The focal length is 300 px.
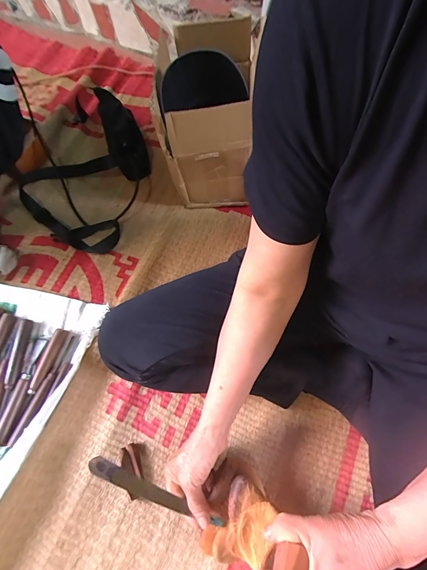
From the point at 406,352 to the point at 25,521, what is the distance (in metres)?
0.572

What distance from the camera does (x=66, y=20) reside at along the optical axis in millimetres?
785

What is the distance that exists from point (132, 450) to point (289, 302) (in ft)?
1.108

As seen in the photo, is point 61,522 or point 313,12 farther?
point 61,522

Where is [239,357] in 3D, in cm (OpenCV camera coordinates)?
(3.2, 9.1, 37.4)

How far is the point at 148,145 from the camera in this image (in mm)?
703

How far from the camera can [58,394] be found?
0.485 metres

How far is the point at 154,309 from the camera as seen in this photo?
16.77 inches

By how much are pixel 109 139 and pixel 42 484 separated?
578 mm

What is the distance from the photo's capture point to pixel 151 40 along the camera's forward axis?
784 millimetres

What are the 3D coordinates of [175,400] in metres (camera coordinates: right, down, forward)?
(-0.064, 0.194, 0.503)

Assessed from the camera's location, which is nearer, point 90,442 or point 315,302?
point 315,302

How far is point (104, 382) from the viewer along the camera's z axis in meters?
0.520

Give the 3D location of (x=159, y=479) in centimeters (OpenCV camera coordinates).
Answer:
(-8.4, 30.0, 46.3)

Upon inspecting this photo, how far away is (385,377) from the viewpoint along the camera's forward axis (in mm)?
410

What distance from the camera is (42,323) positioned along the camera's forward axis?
0.553m

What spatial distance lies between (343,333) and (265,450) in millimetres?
226

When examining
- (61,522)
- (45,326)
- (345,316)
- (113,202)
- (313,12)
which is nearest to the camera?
(313,12)

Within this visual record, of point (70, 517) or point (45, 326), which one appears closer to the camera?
point (70, 517)

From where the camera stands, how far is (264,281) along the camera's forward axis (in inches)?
13.10

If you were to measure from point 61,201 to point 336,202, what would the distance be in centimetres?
60.9

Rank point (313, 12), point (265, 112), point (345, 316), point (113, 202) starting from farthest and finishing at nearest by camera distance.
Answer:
point (113, 202)
point (345, 316)
point (265, 112)
point (313, 12)

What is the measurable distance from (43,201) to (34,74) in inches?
14.64
